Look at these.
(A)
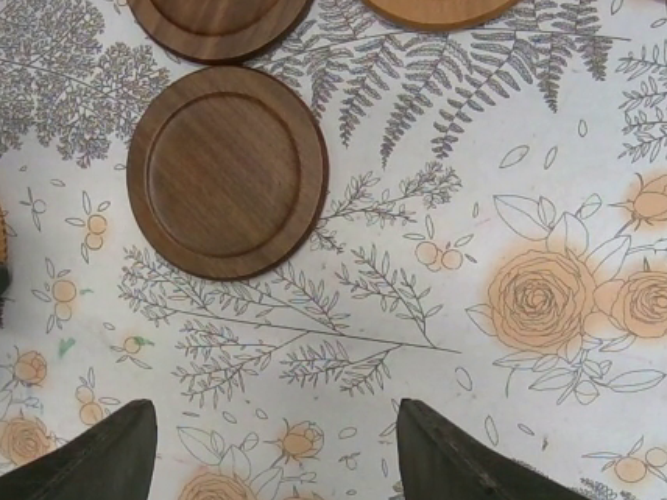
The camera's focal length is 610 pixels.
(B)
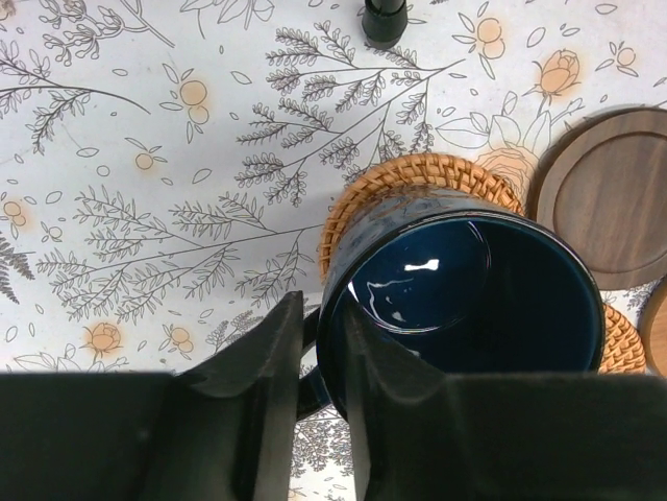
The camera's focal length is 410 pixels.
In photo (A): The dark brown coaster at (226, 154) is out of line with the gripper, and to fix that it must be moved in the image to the right.
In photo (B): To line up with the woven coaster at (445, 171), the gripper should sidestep right.
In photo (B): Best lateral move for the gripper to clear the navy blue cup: left.
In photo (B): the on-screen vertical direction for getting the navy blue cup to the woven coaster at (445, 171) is up
